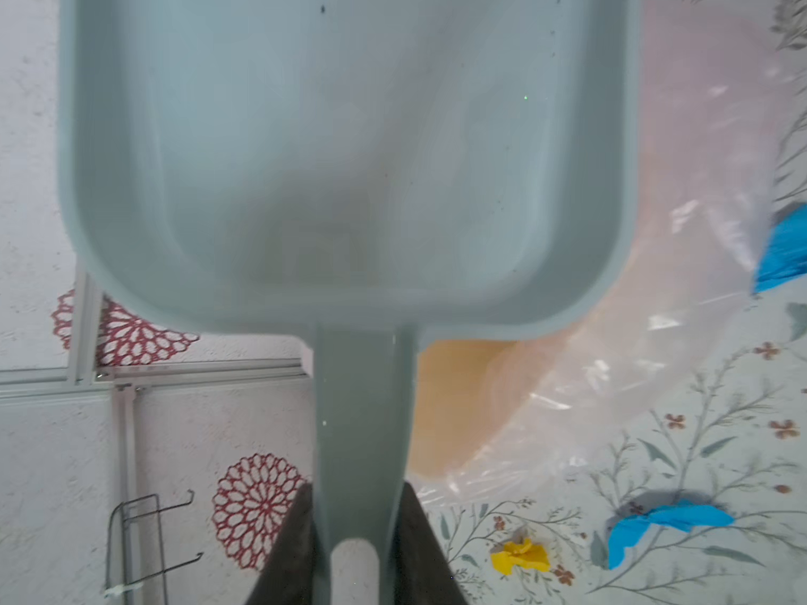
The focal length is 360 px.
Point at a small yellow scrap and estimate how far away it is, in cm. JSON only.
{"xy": [527, 554], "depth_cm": 40.2}
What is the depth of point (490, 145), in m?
0.10
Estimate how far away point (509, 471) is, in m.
0.18
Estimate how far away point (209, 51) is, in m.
0.09
